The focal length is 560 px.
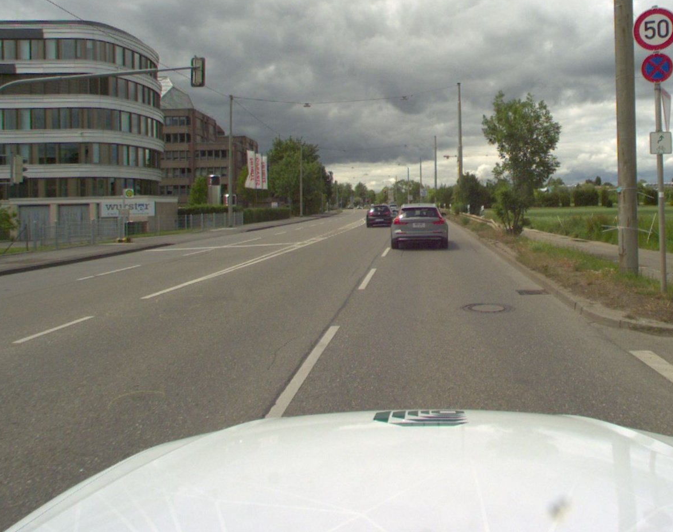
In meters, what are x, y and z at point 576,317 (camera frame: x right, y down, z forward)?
(3.21, 0.68, 7.10)

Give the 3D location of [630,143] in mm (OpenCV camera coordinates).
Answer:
(4780, -1931, 8255)

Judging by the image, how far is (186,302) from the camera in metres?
9.42

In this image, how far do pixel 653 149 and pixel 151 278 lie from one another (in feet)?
35.3

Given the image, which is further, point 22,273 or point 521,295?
point 22,273

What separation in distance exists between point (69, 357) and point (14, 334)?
74.6 inches

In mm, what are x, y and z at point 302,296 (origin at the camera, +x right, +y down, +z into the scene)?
(-478, 473, 9454)

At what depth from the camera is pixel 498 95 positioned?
60.1 ft

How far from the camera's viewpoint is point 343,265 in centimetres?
1384

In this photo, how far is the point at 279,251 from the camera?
62.2ft

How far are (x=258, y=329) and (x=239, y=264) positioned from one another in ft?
27.1

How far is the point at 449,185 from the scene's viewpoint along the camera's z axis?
2646 inches

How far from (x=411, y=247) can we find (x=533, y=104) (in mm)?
6250

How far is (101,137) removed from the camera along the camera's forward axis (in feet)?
192

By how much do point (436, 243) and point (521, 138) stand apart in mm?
4407

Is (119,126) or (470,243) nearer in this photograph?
(470,243)

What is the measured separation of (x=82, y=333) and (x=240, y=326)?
189 centimetres

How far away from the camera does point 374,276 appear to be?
38.2ft

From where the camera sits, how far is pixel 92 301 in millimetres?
10166

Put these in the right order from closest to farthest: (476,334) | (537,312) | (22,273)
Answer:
(476,334)
(537,312)
(22,273)

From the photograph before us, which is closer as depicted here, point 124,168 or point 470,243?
point 470,243

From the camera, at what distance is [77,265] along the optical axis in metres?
18.9

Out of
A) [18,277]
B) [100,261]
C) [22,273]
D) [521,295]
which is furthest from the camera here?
[100,261]
